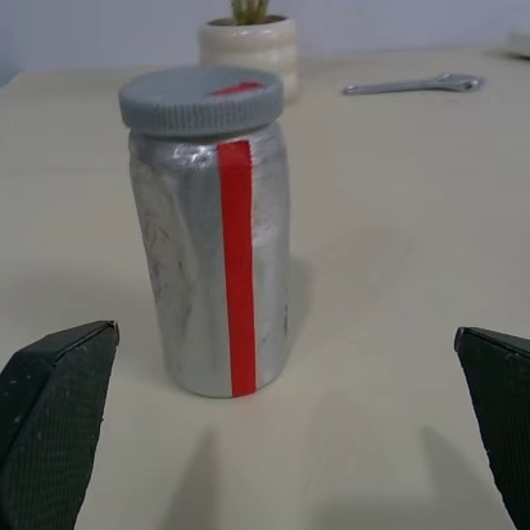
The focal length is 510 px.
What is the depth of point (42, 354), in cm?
7.5
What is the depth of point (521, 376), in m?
0.080
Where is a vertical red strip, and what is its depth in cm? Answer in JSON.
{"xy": [232, 154], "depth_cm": 15.2}
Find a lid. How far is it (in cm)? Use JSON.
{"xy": [195, 102], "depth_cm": 14.4}
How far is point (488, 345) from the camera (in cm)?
9.1
